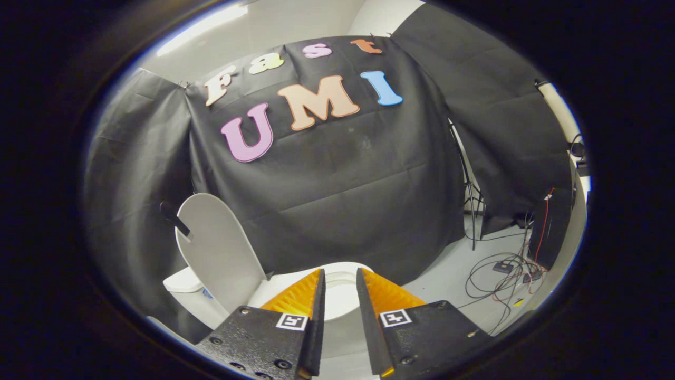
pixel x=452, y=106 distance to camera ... 73 cm
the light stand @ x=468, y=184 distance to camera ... 77 cm
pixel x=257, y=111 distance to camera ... 70 cm
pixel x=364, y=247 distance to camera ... 72 cm
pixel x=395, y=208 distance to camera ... 72 cm
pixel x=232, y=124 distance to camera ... 69 cm
